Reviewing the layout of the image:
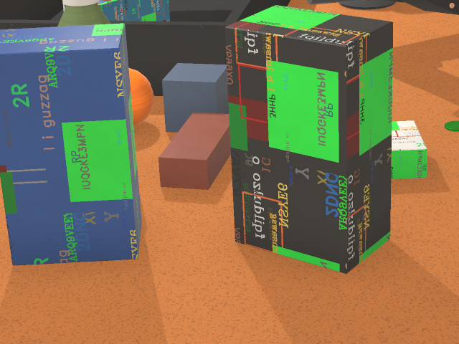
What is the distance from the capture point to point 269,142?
0.780 m

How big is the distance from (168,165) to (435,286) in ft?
0.860

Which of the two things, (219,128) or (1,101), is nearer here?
(1,101)

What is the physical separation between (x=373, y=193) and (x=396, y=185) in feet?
0.428

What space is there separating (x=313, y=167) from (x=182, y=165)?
181mm

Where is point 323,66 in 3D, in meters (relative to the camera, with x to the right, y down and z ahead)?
(0.061, -0.069, 0.730)

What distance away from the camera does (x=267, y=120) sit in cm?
77.4

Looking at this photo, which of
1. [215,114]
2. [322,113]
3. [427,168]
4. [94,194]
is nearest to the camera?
[322,113]

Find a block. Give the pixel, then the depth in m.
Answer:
[196,152], 0.927 m

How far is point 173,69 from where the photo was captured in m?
1.054

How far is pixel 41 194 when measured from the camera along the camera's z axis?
2.599 feet

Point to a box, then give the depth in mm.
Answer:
(68,145), 778 mm

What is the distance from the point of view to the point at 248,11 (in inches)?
45.97

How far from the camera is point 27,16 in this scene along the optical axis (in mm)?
1335

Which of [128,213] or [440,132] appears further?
[440,132]

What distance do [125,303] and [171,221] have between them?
12.7cm

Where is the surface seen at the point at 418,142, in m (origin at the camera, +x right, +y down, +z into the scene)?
(0.156, -0.025, 0.925)

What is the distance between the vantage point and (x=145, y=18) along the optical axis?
4.040ft

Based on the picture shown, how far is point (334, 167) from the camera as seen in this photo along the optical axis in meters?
0.754
